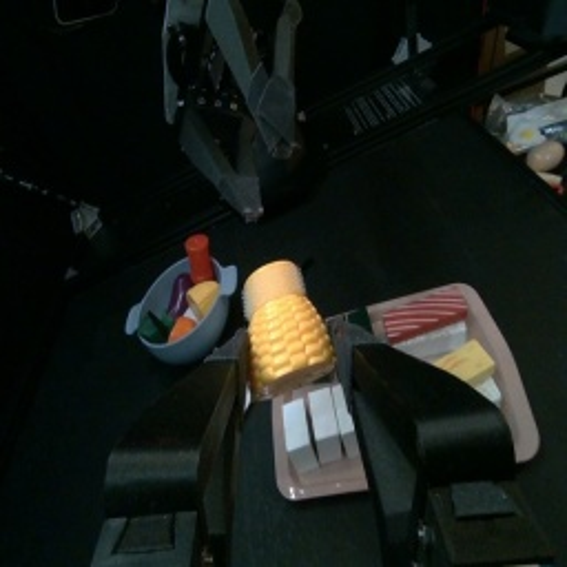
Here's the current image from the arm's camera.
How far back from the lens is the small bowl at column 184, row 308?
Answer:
Roughly 43.4 cm.
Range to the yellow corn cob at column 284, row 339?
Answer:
Roughly 12.5 cm.
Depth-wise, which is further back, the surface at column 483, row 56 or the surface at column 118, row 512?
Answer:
The surface at column 483, row 56.
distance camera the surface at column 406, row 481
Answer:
Roughly 10.4 cm.
